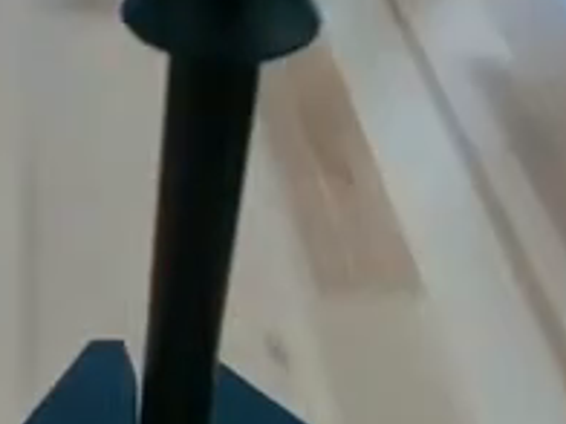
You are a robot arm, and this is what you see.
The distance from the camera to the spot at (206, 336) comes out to 2.9 in.
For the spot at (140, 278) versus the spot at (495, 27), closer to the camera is the spot at (140, 278).
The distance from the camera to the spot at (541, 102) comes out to 17.4 in.
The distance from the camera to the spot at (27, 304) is 11.3 in.
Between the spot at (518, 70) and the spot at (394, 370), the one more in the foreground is the spot at (394, 370).
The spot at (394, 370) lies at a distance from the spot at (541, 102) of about 7.1 in.
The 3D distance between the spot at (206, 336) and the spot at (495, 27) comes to 16.9 in.
